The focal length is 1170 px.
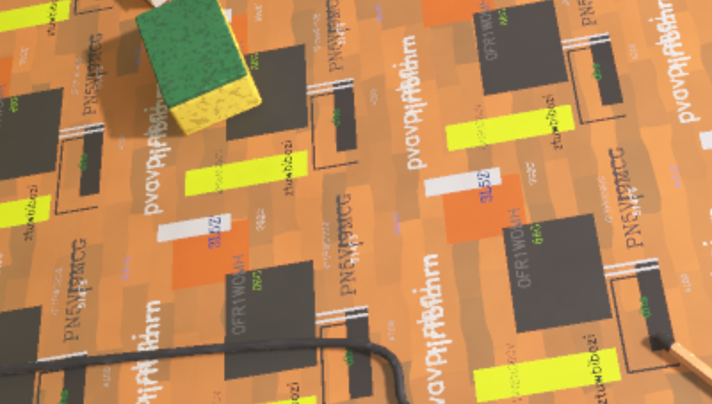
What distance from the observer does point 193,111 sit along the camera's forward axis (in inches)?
32.11

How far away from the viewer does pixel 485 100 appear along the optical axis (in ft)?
2.597

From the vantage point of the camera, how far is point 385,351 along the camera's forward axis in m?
0.702

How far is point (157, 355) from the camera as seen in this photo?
73.9cm

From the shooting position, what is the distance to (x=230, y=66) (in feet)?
2.650

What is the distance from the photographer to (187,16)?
0.842 m
